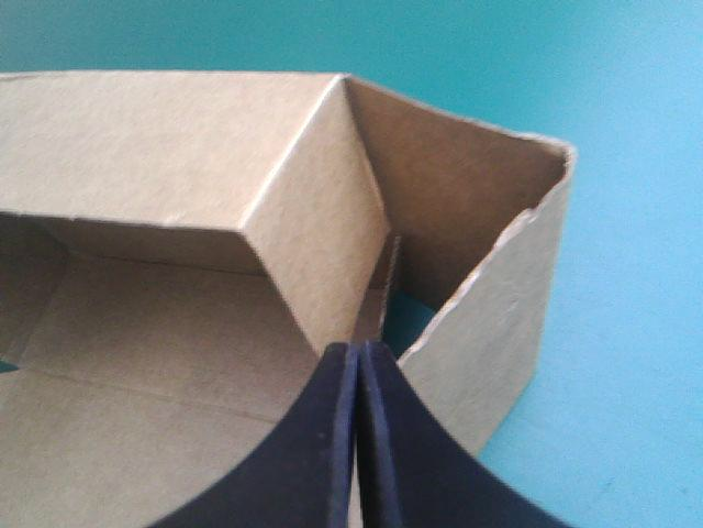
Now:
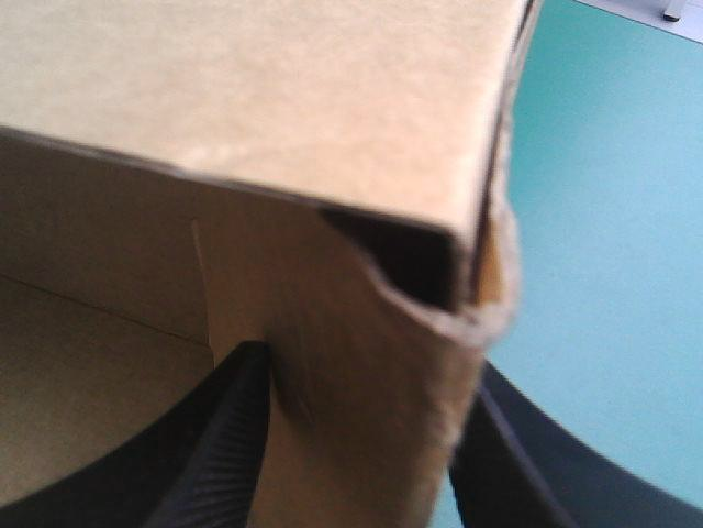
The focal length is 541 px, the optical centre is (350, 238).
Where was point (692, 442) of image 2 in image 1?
[571, 274]
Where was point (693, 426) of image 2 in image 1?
[572, 263]
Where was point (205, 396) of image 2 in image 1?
on the gripper
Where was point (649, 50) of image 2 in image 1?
out of view
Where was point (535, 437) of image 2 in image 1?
on the gripper
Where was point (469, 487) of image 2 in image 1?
on the gripper
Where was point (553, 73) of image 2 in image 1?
[474, 15]
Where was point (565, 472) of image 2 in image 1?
on the gripper
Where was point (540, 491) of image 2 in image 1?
on the gripper
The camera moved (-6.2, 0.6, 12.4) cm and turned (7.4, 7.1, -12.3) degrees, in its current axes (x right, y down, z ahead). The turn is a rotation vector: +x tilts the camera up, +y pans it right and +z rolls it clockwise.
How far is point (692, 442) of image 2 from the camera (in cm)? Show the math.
Match in image 1: (571, 274)
Lens distortion: small
With the camera's turn undone = (571, 274) rotated by (-7.4, -7.1, 12.3) degrees = (481, 381)
Parallax in x = 481 - 692 = -211 px
Pixels from centre = 481 - 350 = 131 px
Depth = (focal length * move right - pixels from centre * move ahead) / parallax = (541 * (-6.2) - 131 * 12.4) / (-211) = (-3354.2 - 1624.4) / (-211) = -4978.6 / (-211) = 23.6 cm
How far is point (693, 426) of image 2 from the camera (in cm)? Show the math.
Match in image 1: (572, 263)
Lens distortion: small
With the camera's turn undone = (572, 263) rotated by (-7.4, -7.1, 12.3) degrees = (484, 370)
Parallax in x = 484 - 693 = -209 px
Pixels from centre = 484 - 350 = 134 px
Depth = (focal length * move right - pixels from centre * move ahead) / parallax = (541 * (-6.2) - 134 * 12.4) / (-209) = (-3354.2 - 1661.6) / (-209) = -5015.8 / (-209) = 24.0 cm
